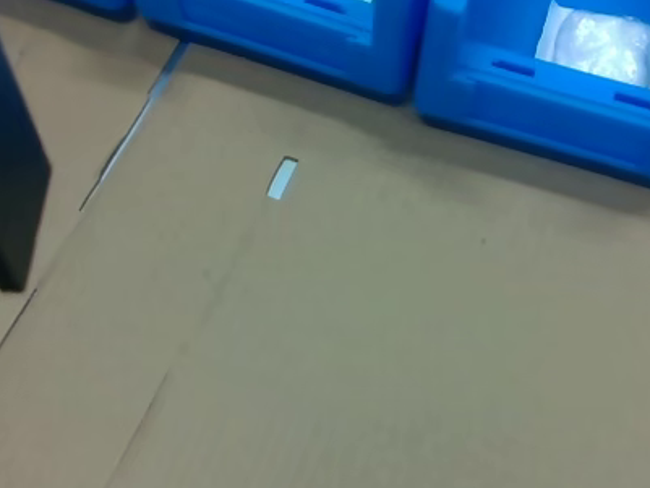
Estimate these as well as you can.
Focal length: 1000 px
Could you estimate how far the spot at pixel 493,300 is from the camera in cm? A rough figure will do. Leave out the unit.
48
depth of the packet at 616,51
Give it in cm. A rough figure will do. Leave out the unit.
52
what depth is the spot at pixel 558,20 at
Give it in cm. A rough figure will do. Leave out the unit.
55
